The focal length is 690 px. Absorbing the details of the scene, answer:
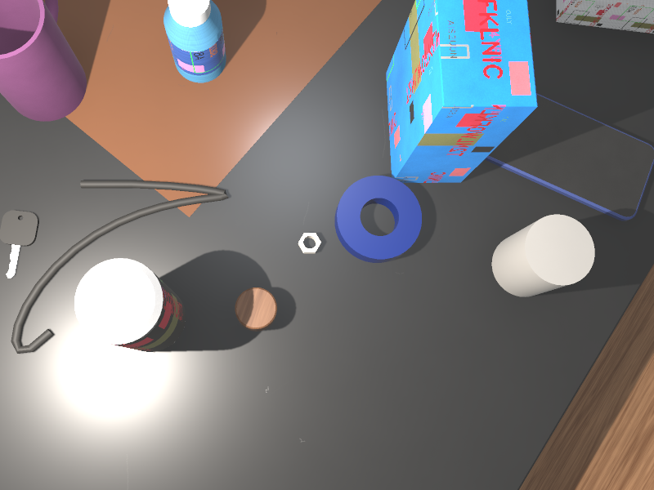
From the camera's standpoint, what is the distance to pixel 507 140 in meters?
0.60

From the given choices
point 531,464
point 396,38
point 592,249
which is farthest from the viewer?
point 396,38

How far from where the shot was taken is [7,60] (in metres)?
0.47

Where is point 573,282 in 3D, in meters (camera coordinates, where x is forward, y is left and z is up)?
(0.507, -0.181, -0.027)

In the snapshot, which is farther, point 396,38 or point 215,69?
point 396,38

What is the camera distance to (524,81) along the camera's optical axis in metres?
0.43

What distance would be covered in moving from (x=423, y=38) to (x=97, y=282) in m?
0.27

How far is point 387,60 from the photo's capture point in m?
0.61

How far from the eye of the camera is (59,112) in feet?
1.84

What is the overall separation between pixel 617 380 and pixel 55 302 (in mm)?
527

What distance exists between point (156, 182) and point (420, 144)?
0.22m

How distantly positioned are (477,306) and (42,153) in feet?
1.25

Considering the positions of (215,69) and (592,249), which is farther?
(215,69)

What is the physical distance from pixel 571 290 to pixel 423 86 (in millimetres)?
234

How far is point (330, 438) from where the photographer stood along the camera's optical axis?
0.54 meters

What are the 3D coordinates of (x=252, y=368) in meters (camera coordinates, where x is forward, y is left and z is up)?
(0.548, 0.059, -0.098)

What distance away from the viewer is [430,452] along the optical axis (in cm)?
54.9

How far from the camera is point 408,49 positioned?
0.51 meters

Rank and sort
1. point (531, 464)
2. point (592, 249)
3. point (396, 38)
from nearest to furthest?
point (592, 249), point (531, 464), point (396, 38)

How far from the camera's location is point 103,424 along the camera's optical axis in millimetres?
531

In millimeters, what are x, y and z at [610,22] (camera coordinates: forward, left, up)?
(624, -256, 201)

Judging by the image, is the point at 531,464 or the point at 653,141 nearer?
the point at 531,464

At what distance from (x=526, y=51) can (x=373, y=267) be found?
21.6 cm
